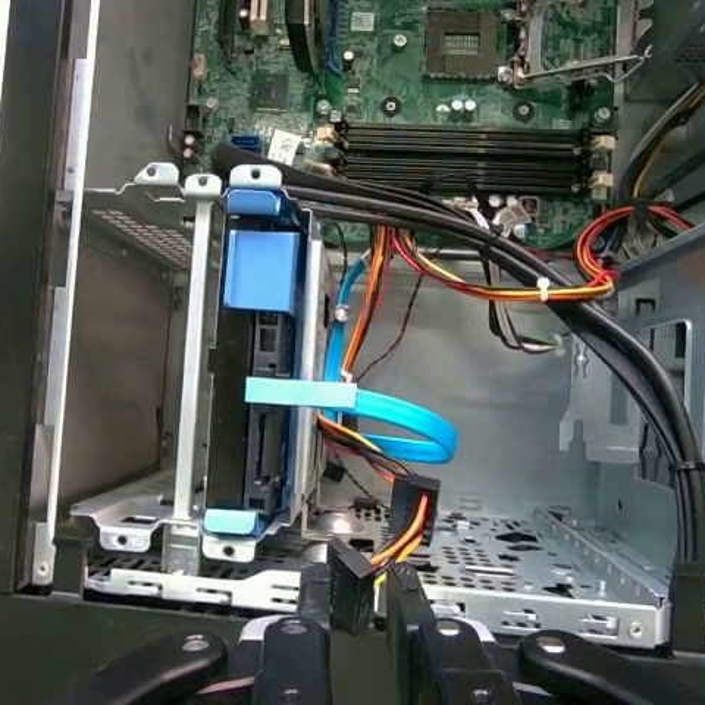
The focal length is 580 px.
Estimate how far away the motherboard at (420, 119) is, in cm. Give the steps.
True size ≈ 24.1 cm
Opposite edges: (188, 113), (612, 125)
Apparent size = √((612 − 188)² + (125 − 113)²) = 424 px
Distance from the camera = focal length × true size / apparent size = 580 × 24.1 / 424 = 33.0 cm
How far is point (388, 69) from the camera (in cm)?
33.5
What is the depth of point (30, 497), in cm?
18.3
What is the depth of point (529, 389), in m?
0.338
